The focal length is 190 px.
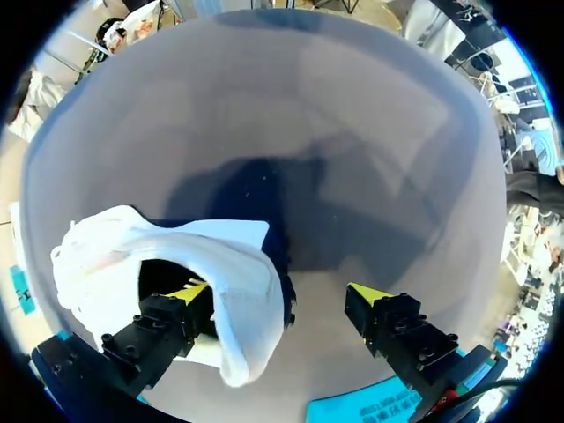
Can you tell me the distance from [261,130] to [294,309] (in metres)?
0.18

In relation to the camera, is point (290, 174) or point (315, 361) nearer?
point (290, 174)

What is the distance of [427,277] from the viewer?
7.48 inches

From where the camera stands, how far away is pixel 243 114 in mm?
159

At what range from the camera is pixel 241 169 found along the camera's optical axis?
16.4 centimetres

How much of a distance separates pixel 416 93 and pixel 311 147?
198 millimetres

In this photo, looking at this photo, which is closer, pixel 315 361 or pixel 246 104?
pixel 246 104

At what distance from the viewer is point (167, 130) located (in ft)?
0.51

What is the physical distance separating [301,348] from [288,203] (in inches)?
6.89

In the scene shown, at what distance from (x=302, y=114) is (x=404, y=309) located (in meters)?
0.18

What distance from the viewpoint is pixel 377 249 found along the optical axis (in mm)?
179

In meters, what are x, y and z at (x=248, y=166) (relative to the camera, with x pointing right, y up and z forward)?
(-0.029, 0.045, 0.164)

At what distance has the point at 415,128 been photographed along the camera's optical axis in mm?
172

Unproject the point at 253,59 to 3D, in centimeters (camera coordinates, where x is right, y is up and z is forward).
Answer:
(-3.1, 17.5, 15.3)

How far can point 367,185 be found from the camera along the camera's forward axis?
0.17m

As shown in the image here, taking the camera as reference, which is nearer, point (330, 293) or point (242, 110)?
point (242, 110)

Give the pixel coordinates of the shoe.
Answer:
[105, 256]

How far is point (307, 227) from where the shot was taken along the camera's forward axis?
0.565ft
